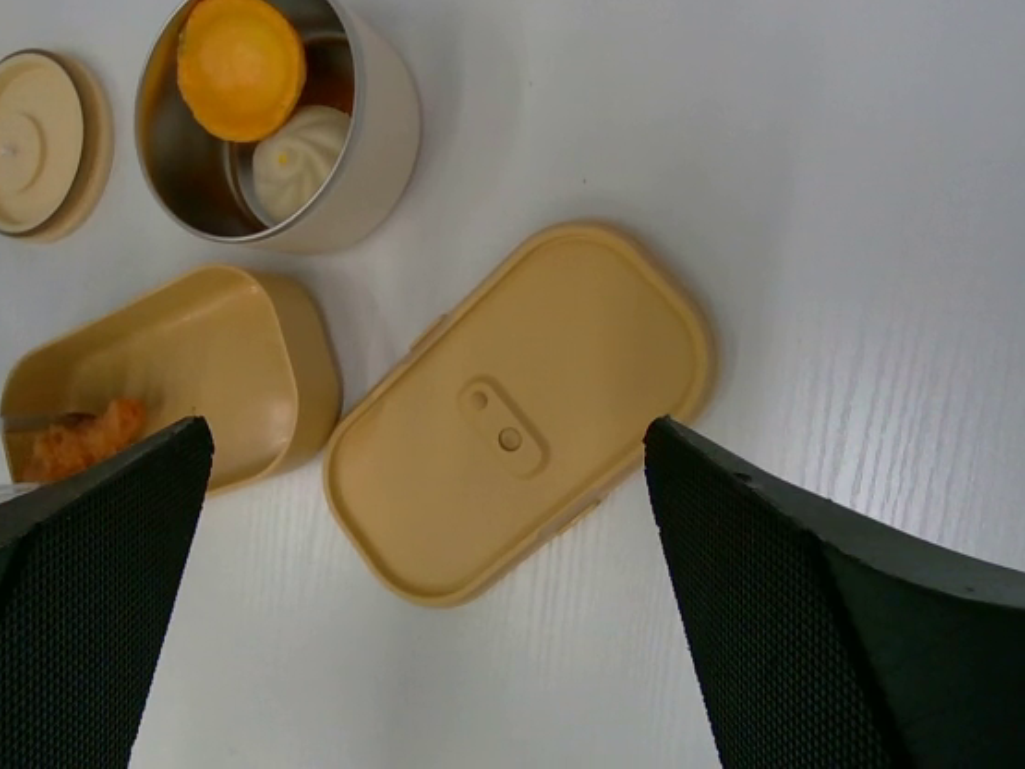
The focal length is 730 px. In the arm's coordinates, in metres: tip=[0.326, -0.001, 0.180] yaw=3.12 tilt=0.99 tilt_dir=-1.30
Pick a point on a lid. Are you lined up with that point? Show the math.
Lid: pixel (518, 409)
Where the gripper would land if it went straight down: (579, 402)
Gap right in the picture ~ -0.026 m
Gap up in the picture ~ -0.004 m
Picture right, in the arm's axes = (cos(yaw), sin(yaw)) = (cos(3.12), sin(3.12)) = (-1.000, 0.022)
Picture up, in the arm's axes = (-sin(yaw), cos(yaw)) = (-0.022, -1.000)
Move = gap right * picture right + gap up * picture up = -0.026 * (-1.000, 0.022) + (-0.004) * (-0.022, -1.000) = (0.026, 0.003) m
New position = tip + move = (0.326, -0.001) + (0.026, 0.003) = (0.352, 0.002) m
Distance to move = sqrt(0.026**2 + 0.003**2) = 0.026 m
Lined up (within 0.02 m)? 0.026 >= 0.02, so no
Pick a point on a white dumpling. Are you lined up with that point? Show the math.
White dumpling: pixel (296, 159)
Where the gripper would land if it went straight down: (579, 402)
Gap right in the picture ~ -0.114 m
Gap up in the picture ~ 0.103 m
Picture right, in the arm's axes = (cos(yaw), sin(yaw)) = (cos(3.12), sin(3.12)) = (-1.000, 0.022)
Picture up, in the arm's axes = (-sin(yaw), cos(yaw)) = (-0.022, -1.000)
Move = gap right * picture right + gap up * picture up = -0.114 * (-1.000, 0.022) + 0.103 * (-0.022, -1.000) = (0.112, -0.106) m
New position = tip + move = (0.326, -0.001) + (0.112, -0.106) = (0.438, -0.107) m
Distance to move = sqrt(0.112**2 + (-0.106)**2) = 0.154 m
Lined up (within 0.02 m)? 0.154 >= 0.02, so no
